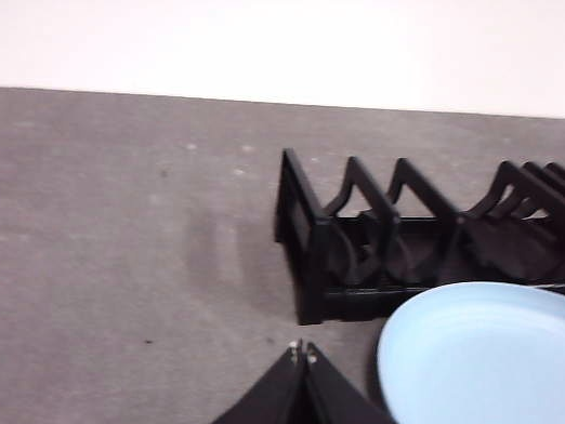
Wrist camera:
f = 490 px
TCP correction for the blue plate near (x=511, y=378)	13 cm right and 10 cm down.
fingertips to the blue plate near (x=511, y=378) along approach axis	15 cm.
